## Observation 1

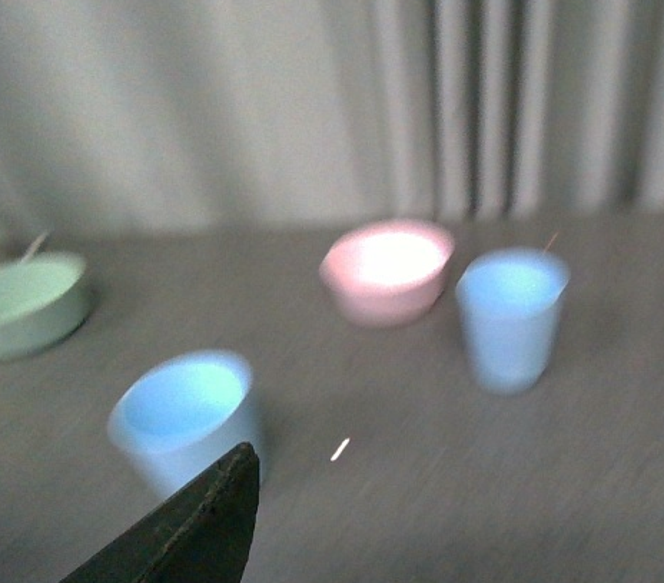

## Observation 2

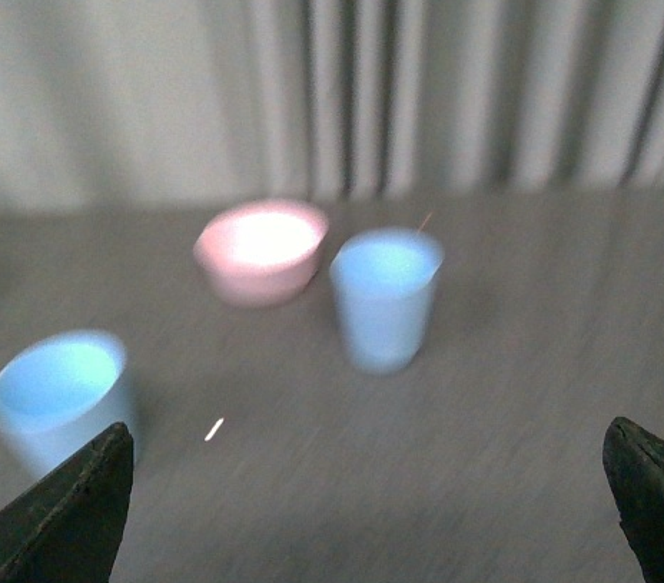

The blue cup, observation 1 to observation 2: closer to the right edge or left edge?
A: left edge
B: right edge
A
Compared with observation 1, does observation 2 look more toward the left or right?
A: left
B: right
B
